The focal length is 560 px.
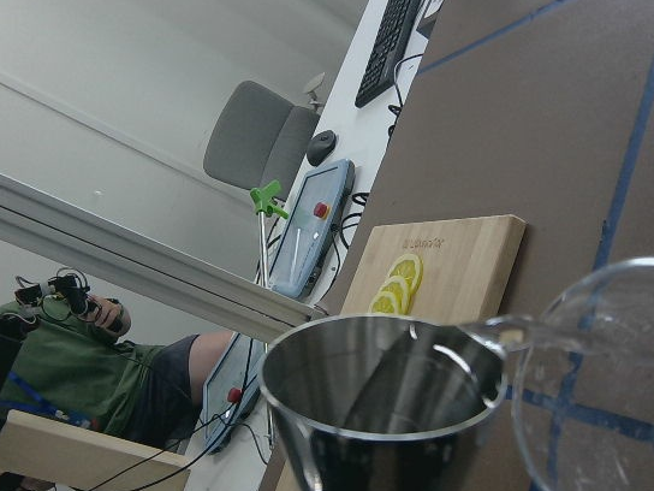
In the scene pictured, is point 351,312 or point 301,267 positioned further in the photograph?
point 301,267

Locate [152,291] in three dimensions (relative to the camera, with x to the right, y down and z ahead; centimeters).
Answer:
(-19.5, 5.2, 62.5)

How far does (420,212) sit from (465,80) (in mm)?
176

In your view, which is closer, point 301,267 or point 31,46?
point 301,267

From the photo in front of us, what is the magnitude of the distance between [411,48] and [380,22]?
0.30m

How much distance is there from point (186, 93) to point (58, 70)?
0.55 meters

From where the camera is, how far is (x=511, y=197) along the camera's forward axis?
503mm

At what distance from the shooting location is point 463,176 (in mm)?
587

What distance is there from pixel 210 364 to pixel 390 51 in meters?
0.89

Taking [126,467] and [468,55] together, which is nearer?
[468,55]

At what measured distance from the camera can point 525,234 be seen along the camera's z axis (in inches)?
18.42

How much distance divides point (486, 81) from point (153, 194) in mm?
2138

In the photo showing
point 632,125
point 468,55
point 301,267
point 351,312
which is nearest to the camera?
point 632,125

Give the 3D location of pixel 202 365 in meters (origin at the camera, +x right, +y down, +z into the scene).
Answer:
(-0.327, 0.315, 1.471)

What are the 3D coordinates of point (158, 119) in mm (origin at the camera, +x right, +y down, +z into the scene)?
(-771, -574, 2558)

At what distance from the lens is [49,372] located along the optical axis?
152.6cm

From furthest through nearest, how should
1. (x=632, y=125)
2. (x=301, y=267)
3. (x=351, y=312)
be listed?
(x=301, y=267)
(x=351, y=312)
(x=632, y=125)

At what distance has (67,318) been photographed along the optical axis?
1.59 metres

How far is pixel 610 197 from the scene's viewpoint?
407 millimetres

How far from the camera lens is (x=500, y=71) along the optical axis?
23.96 inches

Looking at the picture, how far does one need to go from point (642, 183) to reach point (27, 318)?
1164mm

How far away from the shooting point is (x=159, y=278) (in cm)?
62.5

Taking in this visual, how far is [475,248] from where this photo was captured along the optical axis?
0.49 m
